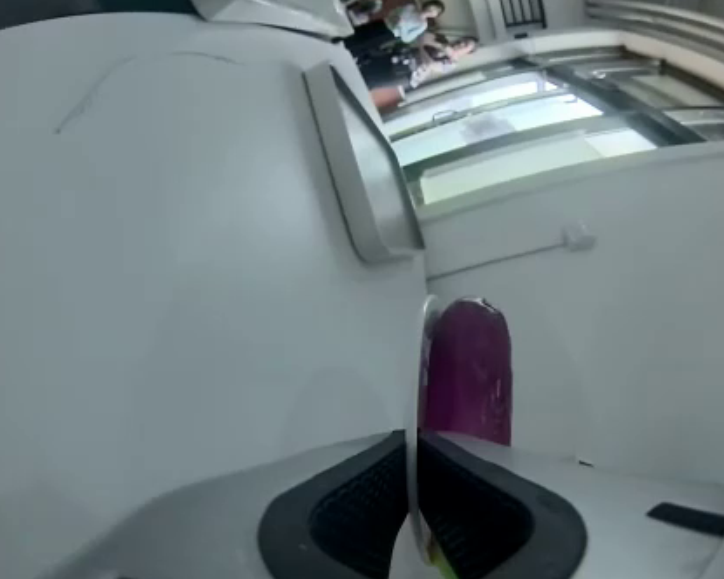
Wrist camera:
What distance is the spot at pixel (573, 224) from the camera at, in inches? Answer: I'd say 28.0in.
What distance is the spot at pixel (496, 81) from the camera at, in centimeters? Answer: It's 236.4cm away.
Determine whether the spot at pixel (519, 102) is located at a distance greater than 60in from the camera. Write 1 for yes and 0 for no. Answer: 1
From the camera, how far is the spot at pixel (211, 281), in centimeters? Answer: 13.1cm or so.
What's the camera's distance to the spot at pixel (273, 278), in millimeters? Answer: 176mm from the camera.
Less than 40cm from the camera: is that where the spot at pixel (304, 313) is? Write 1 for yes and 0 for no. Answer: 1
